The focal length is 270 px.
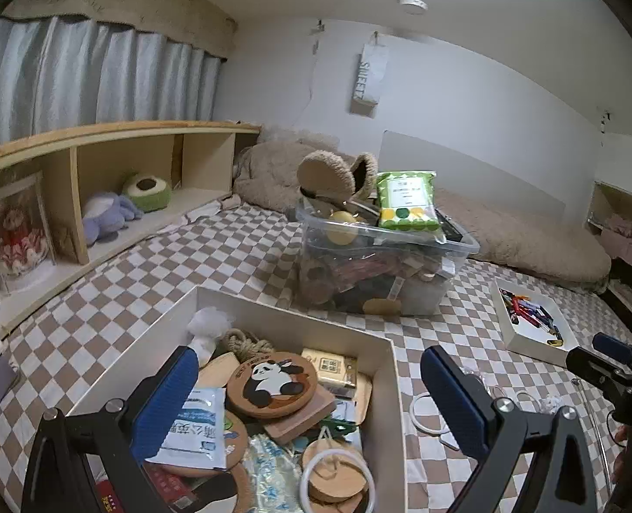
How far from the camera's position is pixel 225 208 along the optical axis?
0.873 meters

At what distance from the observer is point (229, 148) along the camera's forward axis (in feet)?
3.088

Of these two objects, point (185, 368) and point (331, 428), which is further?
point (331, 428)

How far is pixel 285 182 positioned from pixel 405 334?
707 millimetres

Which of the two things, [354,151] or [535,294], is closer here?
[535,294]

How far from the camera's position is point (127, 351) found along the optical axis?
0.620 ft

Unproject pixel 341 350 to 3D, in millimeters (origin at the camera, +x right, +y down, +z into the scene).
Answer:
(33, 118, 321)

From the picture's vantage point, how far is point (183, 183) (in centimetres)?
102.7

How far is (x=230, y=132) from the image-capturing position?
0.893m

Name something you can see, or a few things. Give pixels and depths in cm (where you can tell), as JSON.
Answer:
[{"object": "panda coaster", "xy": [272, 383], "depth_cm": 24.7}, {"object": "full clear bin", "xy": [379, 270]}, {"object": "white open box", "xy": [386, 365], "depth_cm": 29.1}]

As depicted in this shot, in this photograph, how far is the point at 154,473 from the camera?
125mm

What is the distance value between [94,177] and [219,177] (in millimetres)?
512

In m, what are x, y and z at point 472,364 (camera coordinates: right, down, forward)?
(0.308, 0.204, 0.423)

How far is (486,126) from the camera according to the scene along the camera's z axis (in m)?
1.001

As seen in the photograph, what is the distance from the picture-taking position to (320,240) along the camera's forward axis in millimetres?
477

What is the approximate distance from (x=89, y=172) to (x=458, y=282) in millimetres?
1158

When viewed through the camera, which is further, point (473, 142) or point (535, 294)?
point (473, 142)

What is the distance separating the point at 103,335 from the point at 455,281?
0.877 m
